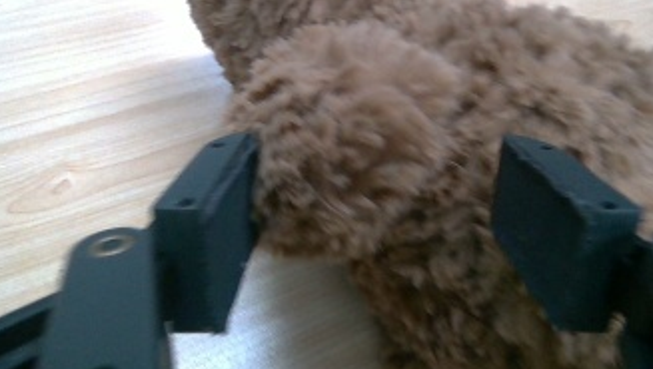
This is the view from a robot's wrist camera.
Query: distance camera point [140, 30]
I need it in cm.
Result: 28.8 cm
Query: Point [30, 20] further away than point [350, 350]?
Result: yep
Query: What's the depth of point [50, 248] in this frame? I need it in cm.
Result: 20.1 cm
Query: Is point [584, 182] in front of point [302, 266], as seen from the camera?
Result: yep
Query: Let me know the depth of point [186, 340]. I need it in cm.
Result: 18.1 cm
